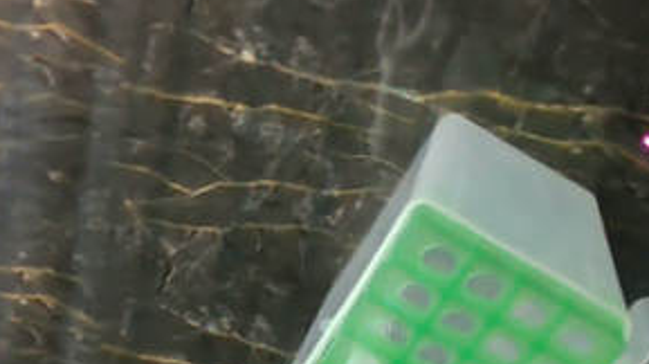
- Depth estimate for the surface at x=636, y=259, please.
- 46.5 cm
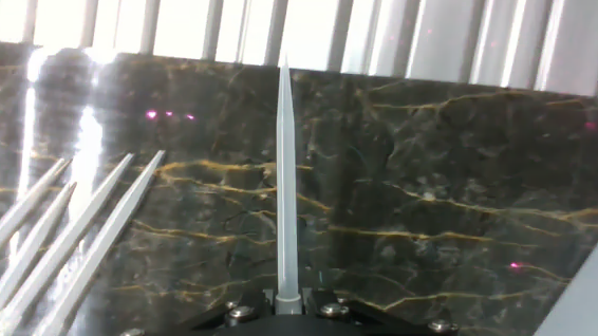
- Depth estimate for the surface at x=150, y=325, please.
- 31.6 cm
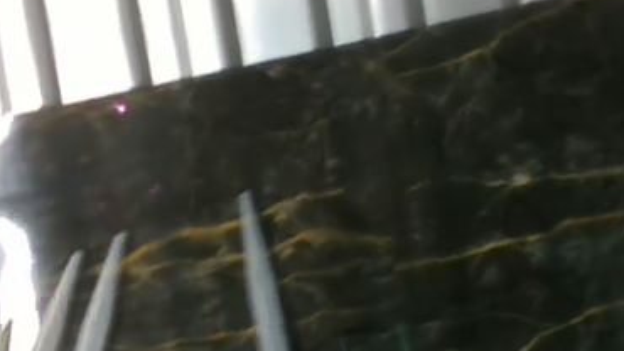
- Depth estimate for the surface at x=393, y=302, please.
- 32.1 cm
